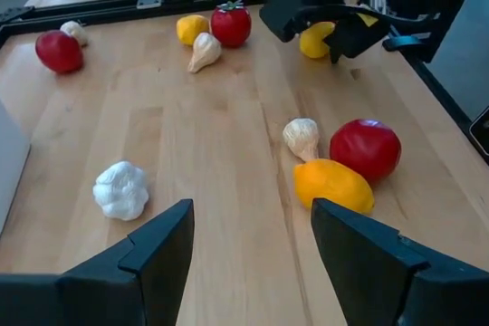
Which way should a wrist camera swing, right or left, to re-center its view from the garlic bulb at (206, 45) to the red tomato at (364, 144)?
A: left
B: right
B
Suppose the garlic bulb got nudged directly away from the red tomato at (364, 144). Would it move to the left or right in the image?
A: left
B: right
A
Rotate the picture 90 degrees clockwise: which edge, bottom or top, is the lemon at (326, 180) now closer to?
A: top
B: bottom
B
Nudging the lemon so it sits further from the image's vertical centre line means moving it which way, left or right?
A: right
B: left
A
